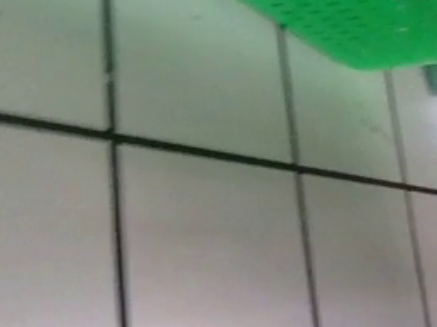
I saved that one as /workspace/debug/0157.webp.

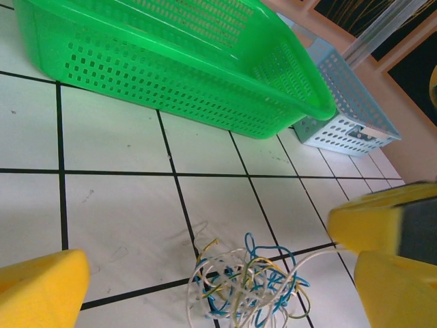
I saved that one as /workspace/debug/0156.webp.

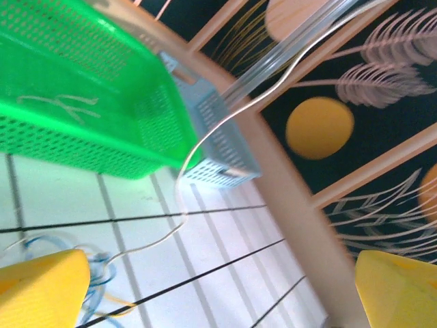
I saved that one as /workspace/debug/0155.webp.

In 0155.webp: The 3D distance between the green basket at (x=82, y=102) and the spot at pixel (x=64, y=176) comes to 14.2 cm.
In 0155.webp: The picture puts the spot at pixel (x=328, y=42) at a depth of 76.6 cm.
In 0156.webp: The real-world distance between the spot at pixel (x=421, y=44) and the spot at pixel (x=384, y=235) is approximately 76.7 cm.
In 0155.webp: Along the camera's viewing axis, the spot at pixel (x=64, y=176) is 31.5 cm out.
